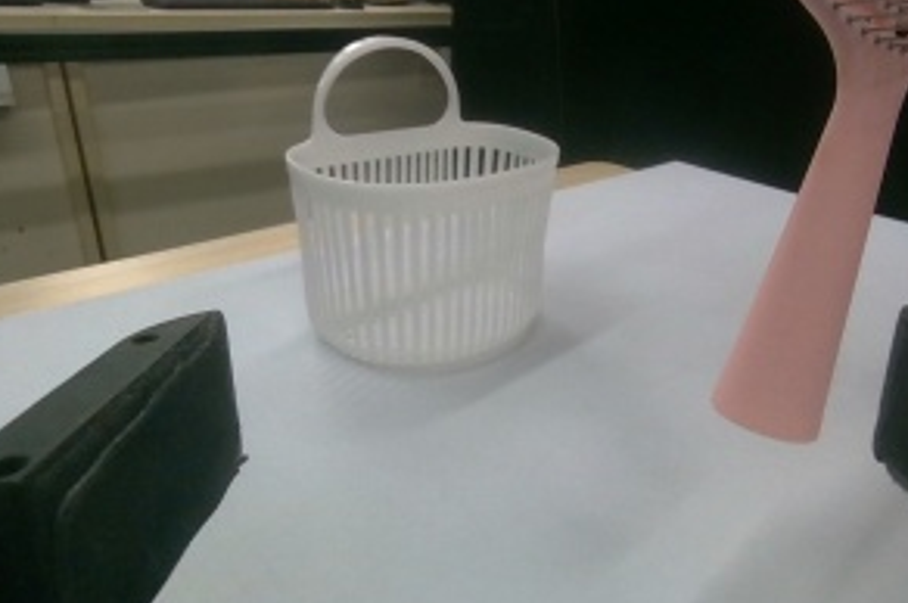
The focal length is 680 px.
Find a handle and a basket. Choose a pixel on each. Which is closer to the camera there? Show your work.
Handle: at (816, 259), depth: about 18.0 cm
Basket: at (421, 237), depth: about 28.6 cm
Comparison: 18.0 < 28.6
Closer to the camera: handle
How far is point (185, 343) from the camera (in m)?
0.08
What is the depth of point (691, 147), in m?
1.22
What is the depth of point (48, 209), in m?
1.30
